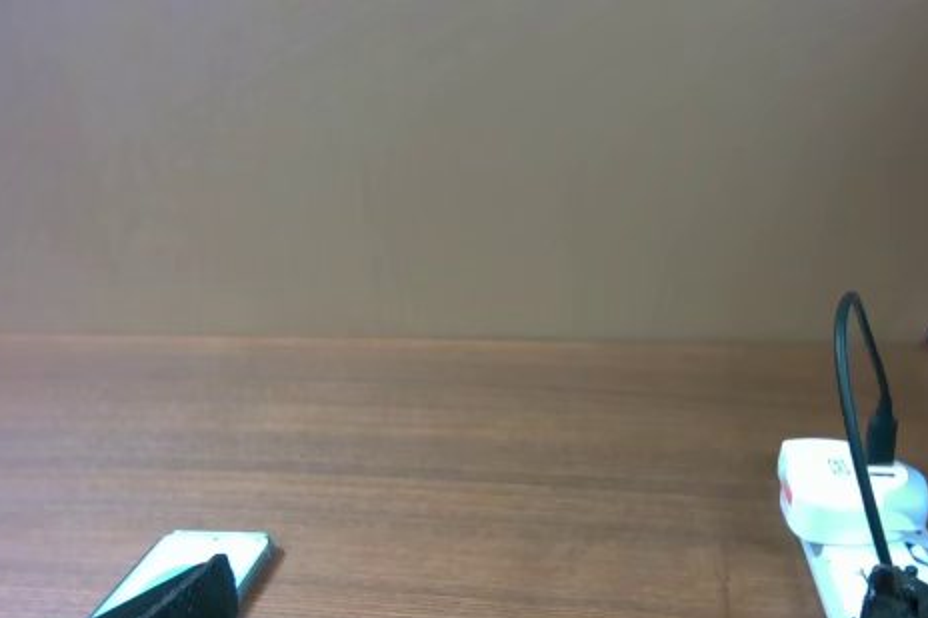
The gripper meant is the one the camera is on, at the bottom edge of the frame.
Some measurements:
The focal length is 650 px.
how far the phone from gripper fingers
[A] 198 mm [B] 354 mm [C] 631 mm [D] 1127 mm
B
